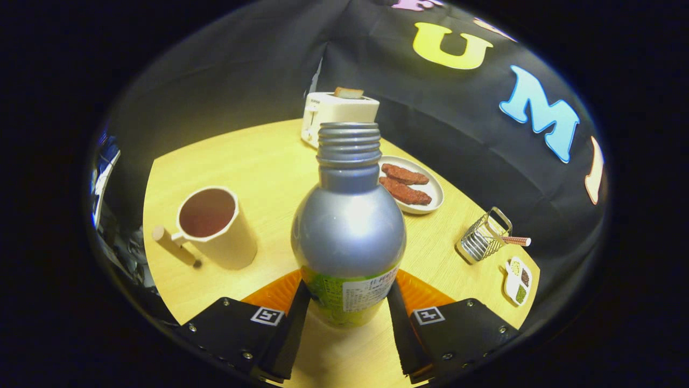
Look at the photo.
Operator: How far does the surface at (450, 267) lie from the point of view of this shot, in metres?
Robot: 0.259
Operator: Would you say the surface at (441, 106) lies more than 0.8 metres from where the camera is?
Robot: no
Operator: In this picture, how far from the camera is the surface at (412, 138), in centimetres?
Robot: 60.9
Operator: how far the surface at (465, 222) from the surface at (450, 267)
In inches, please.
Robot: 6.1
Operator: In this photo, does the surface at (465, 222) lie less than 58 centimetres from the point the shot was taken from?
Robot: yes
